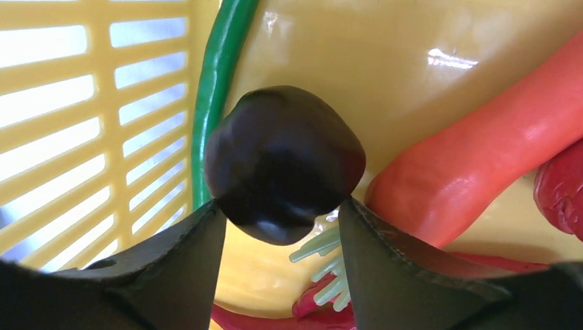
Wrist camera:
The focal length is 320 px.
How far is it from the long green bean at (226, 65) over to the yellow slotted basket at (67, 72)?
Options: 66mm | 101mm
66mm
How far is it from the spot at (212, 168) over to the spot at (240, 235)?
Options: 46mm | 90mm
90mm
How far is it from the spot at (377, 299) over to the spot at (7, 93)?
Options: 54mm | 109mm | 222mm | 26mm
109mm
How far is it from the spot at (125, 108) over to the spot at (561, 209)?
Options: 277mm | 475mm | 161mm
161mm
